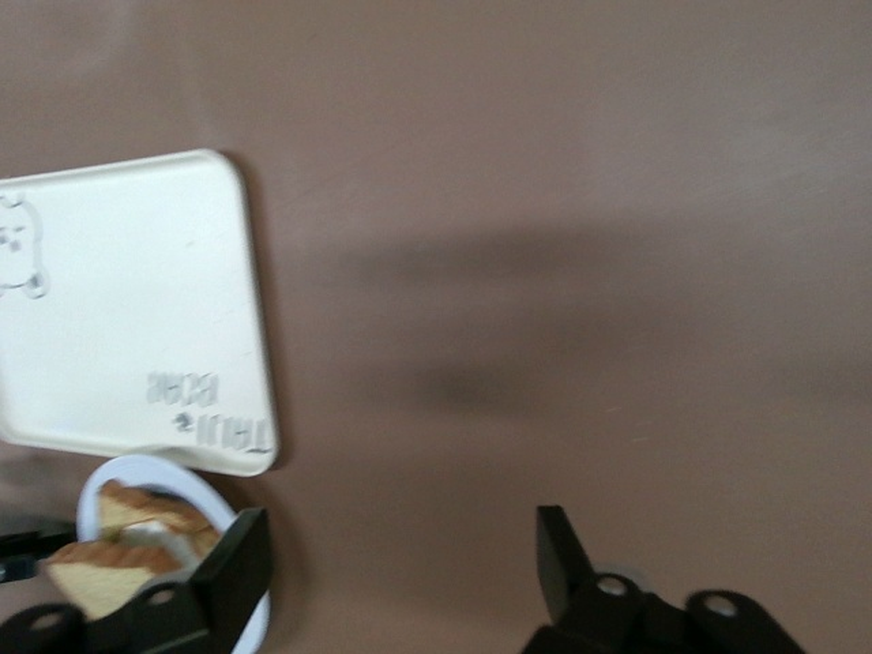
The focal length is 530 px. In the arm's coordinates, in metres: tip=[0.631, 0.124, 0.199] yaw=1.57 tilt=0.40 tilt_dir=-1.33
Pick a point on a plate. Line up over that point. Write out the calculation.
Plate: pixel (153, 473)
Spot straight below the gripper: (536, 361)
Offset right in the image ≈ -0.325 m
Offset up in the image ≈ -0.123 m
Image right, in the arm's axes = (cos(yaw), sin(yaw)) = (cos(1.57), sin(1.57)) = (0.001, 1.000)
Image up, in the arm's axes = (-sin(yaw), cos(yaw)) = (-1.000, 0.001)
Move = offset right * image right + offset up * image up = -0.325 * (0.001, 1.000) + (-0.123) * (-1.000, 0.001) = (0.123, -0.325) m
Target = tip + move = (0.631, 0.124) + (0.123, -0.325) = (0.754, -0.201) m
Length of the move = sqrt(0.123^2 + (-0.325)^2) = 0.347 m
Lined up before moving (within 0.02 m)? 0.347 >= 0.02, so no
